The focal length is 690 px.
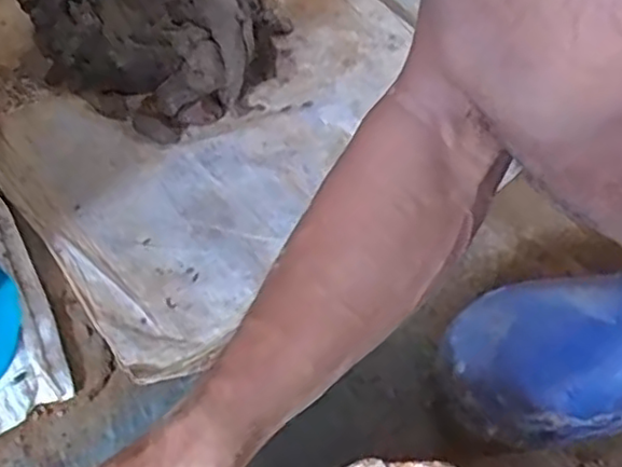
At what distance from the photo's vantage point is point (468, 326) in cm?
48.5

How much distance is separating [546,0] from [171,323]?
0.401 meters

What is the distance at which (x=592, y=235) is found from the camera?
1.926ft

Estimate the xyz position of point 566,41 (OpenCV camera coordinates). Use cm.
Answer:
(6.1, -4.6, 17.1)

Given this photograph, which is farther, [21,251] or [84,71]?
[84,71]

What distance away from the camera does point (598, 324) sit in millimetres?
466

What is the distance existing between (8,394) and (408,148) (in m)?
0.315

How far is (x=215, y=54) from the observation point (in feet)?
1.988

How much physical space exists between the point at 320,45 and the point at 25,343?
423 millimetres

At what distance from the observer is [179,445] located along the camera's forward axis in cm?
30.2

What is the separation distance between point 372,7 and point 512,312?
1.340 feet

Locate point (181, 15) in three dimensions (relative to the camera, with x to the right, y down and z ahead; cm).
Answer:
(-11.5, -19.3, 59.8)

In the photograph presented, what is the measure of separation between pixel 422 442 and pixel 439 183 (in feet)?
0.676

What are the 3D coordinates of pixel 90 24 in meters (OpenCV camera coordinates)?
(-0.201, -0.190, 0.606)

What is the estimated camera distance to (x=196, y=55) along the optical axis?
0.601m

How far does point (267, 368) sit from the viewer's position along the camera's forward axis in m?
0.319

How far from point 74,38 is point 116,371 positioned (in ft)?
1.037

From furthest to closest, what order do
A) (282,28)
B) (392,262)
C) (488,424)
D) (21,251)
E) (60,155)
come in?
(282,28), (60,155), (21,251), (488,424), (392,262)

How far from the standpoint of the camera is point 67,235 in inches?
21.75

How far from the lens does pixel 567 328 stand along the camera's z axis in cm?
47.3

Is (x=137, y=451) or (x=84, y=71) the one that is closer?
(x=137, y=451)

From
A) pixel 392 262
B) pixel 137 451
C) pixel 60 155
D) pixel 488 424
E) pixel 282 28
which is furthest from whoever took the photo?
pixel 282 28

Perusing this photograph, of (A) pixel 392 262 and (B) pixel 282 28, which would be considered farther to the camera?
(B) pixel 282 28
